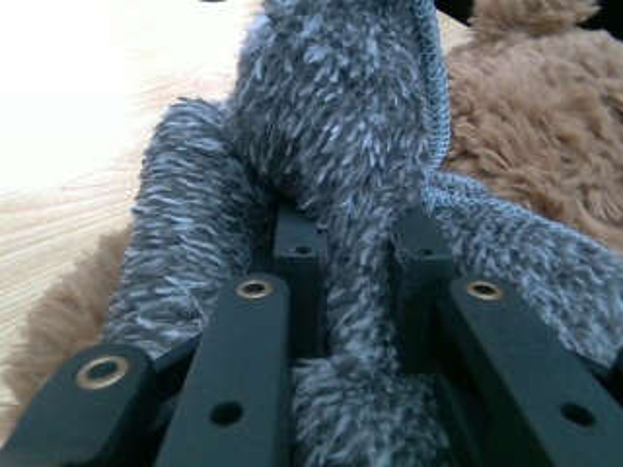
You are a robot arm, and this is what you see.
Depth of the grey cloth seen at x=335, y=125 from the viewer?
0.095m
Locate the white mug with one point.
not in view
